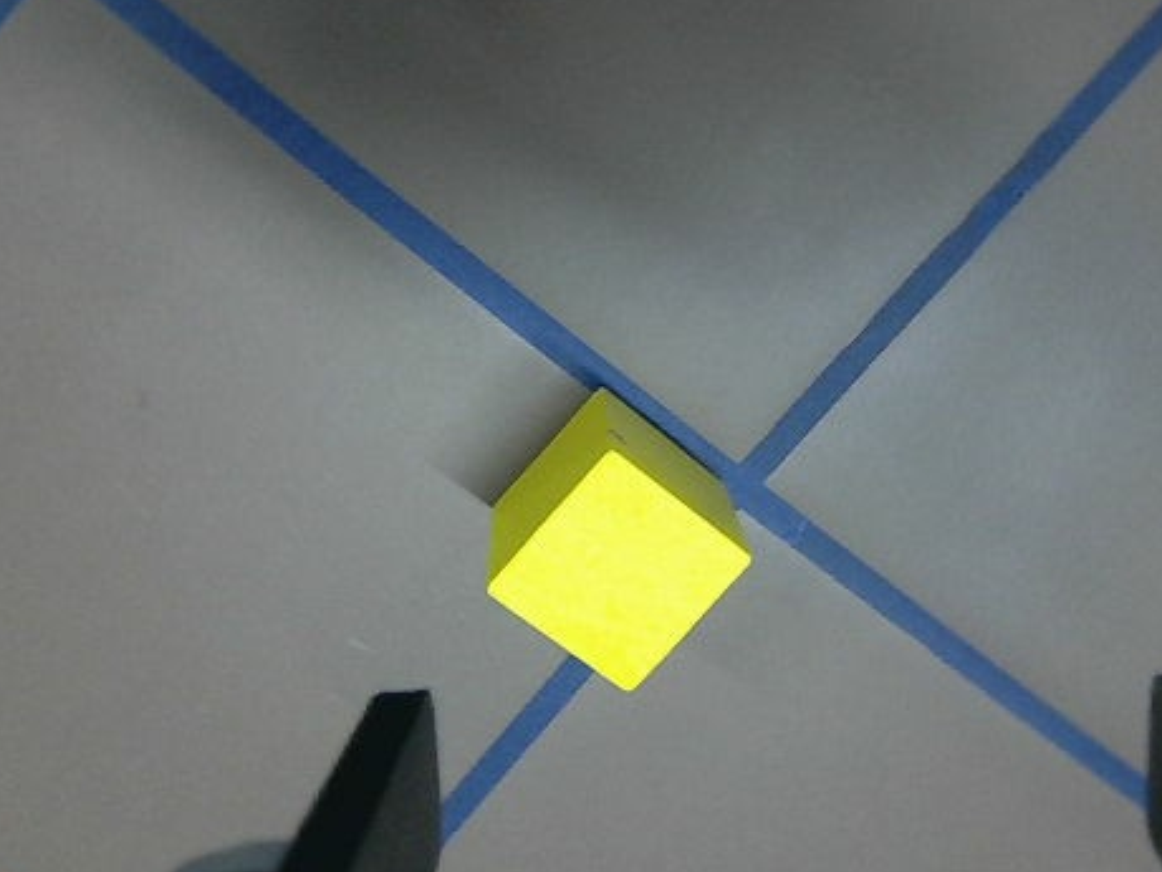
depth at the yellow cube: 29.4cm.
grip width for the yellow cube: 6.5cm.
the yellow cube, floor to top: 5.2cm.
